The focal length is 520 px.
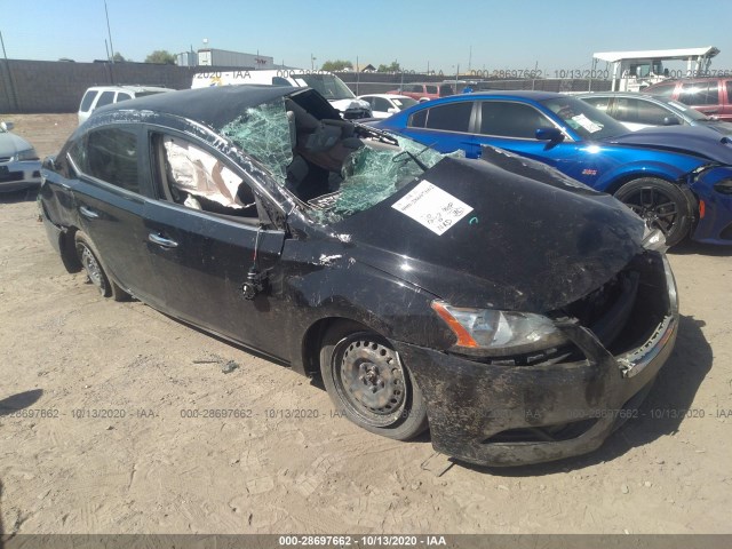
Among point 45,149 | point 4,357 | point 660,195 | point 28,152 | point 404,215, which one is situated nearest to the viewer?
point 404,215

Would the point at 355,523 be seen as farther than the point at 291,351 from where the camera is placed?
No

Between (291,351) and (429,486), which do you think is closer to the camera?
(429,486)

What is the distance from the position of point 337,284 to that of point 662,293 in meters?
1.80

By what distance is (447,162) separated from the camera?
3.16 metres

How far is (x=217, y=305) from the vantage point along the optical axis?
130 inches

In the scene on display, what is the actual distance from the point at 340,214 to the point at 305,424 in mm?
1207

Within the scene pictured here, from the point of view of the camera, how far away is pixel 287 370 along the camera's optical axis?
3533mm

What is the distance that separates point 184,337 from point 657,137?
16.0 feet

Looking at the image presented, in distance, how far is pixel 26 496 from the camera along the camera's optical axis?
2551mm

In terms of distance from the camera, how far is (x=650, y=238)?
3025 mm

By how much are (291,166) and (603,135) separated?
385cm

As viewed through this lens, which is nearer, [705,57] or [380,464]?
[380,464]

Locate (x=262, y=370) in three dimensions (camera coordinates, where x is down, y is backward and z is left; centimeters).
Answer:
(65, -354, 70)

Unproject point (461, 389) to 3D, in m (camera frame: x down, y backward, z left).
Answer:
(0.51, -2.32, -0.42)

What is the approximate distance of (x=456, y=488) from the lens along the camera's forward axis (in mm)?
2473

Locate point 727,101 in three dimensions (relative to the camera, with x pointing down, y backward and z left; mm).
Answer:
(-3718, -11227, -7767)

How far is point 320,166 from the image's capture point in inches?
151

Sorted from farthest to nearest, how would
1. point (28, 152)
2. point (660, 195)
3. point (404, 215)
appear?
point (28, 152) > point (660, 195) > point (404, 215)

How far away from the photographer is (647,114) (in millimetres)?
8445

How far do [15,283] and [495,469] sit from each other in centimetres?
491

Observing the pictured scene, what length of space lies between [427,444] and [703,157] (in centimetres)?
404

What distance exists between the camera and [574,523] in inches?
88.4
